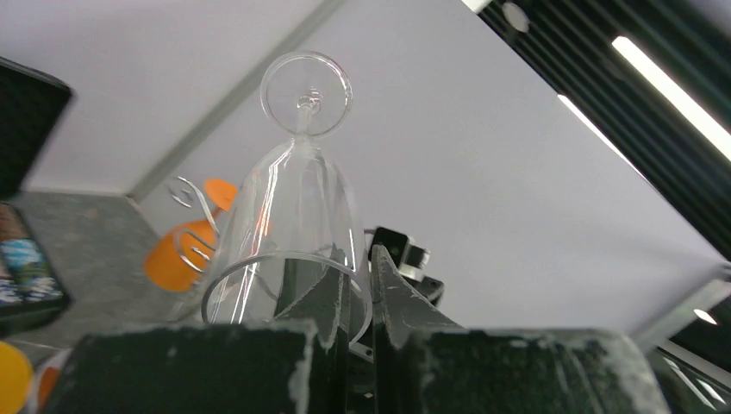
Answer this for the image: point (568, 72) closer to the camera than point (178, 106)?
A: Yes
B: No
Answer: B
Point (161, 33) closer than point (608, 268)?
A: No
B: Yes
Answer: B
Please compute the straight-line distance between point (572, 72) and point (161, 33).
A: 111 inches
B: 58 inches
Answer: A
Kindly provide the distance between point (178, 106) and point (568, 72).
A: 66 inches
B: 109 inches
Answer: B
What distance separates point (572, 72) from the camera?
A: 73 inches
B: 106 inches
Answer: B
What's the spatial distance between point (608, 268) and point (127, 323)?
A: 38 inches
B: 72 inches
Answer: A
